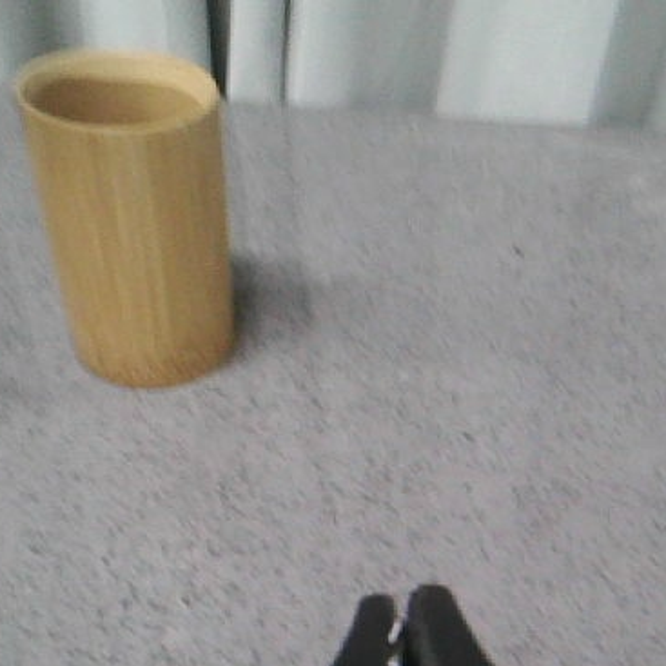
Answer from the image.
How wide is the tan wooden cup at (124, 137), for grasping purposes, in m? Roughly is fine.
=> Something like 0.07 m.
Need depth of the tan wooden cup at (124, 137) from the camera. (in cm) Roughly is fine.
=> Close to 34 cm.
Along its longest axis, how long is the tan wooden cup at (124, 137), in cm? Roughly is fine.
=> Roughly 14 cm at its longest.
